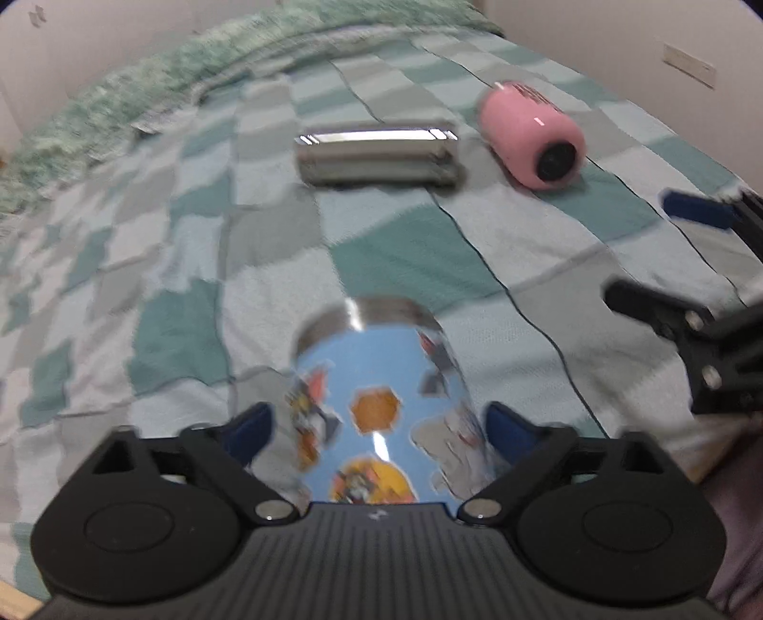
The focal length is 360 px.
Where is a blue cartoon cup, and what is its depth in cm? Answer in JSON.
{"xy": [385, 420], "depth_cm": 11.9}
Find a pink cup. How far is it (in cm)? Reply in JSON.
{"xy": [536, 140], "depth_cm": 25.2}
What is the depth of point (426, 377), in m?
0.132
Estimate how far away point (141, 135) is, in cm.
59.5
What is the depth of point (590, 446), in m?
0.083
